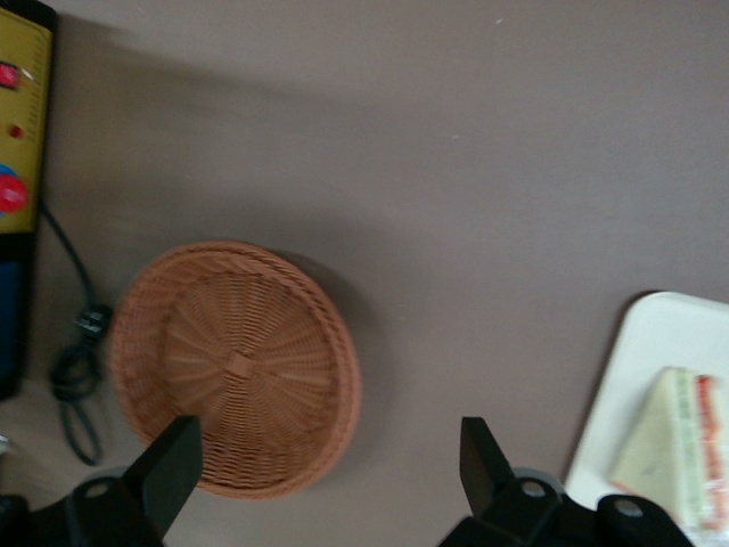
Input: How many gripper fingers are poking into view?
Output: Two fingers
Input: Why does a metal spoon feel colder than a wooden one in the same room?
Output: Metal conducts heat away from your hand faster than wood does.
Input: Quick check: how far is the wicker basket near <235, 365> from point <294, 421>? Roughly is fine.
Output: Best guess: 95 millimetres.
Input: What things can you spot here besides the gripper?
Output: Woven basket, sandwich, white tray, yellow and black device, dark cable
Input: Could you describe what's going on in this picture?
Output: A robot's dark gripper fingers reach in from the bottom edge over a plain greyish surface. A round woven basket sits left of center, with a yellow and black device and a coiled dark cable beside it. At the lower right, a wrapped sandwich rests on a white tray.
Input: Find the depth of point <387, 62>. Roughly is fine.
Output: About 444 millimetres.
